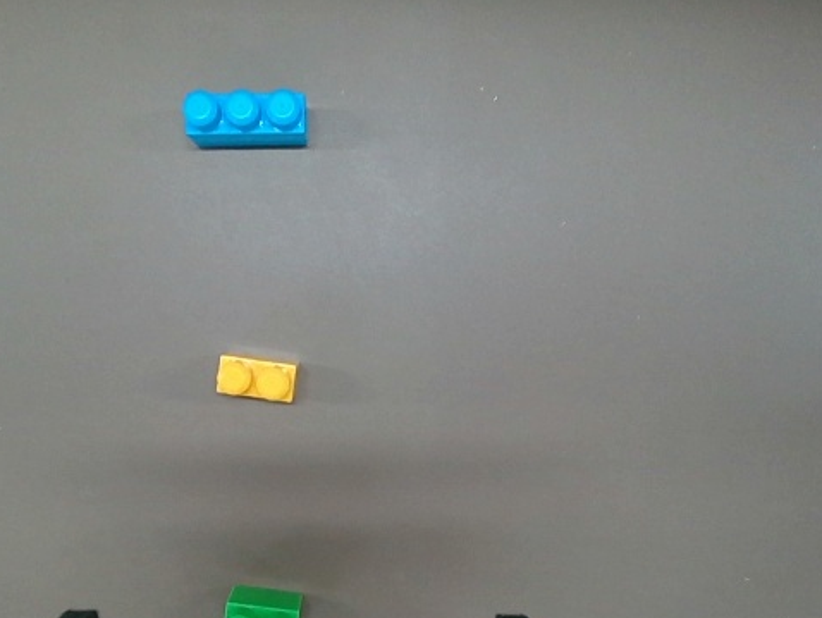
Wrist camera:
Q: If the robot shifts sideways to the camera's left, does it go toward or away from the green brick @ [262, 613]?
A: toward
Q: Would the green brick @ [262, 613] be on the left or right hand side of a person facing the camera head-on?
A: right
Q: If each object's y is its pixel distance from the top edge of the image, which is farther from zero, the green brick @ [262, 613] or the yellow block @ [243, 376]?
A: the green brick
